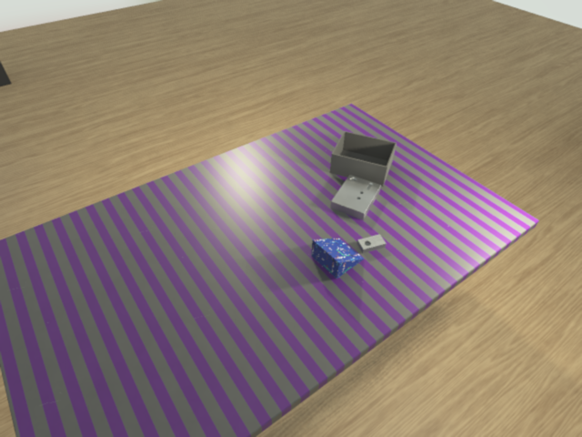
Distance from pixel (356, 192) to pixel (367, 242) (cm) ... 18
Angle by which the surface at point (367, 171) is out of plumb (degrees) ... 0
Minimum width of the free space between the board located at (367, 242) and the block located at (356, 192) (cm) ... 7
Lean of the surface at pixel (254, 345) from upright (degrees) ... 90
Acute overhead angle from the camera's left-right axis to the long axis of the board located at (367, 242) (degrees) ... 19
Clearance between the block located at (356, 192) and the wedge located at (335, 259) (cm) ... 9
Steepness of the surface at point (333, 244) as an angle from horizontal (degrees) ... 32
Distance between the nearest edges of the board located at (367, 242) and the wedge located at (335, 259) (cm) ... 1
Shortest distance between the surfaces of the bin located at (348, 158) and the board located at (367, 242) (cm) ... 21
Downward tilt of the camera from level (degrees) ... 45
